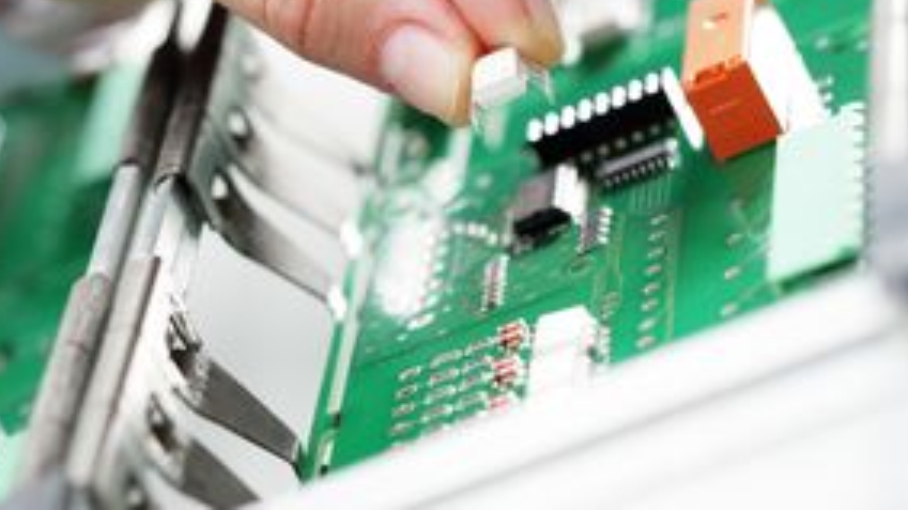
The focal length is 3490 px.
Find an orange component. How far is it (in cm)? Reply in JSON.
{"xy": [729, 68], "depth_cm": 54.2}
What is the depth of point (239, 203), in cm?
57.8
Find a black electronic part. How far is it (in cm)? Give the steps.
Position in the image: (604, 120)
Opposite edges: (534, 149), (675, 81)
Span in pixels = √((675 - 534)² + (149 - 81)²) = 157 px
Actual span ≈ 2.5 cm
Distance = focal length × actual span / span in pixels = 3490 × 2.5 / 157 = 55.6 cm
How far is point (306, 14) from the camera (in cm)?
54.9
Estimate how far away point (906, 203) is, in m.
0.457
